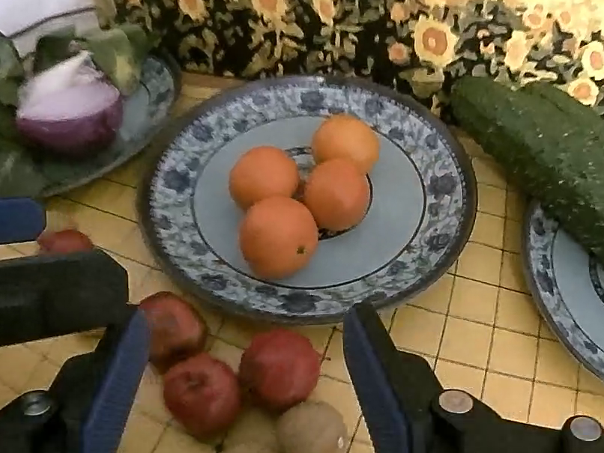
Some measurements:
**Question:** In which direction, left or right, would the small plate at 594,315 travel across the frame if it were taken away from the middle?
**Answer:** right

**Question:** If this photo were mirrored side-to-side, on which side of centre would the blue-patterned plate at 411,234 be: right or left?
**Answer:** left

**Question:** Could the gripper sweep through the whole left half of the photo and hit the part of the small plate at 594,315?
**Answer:** no

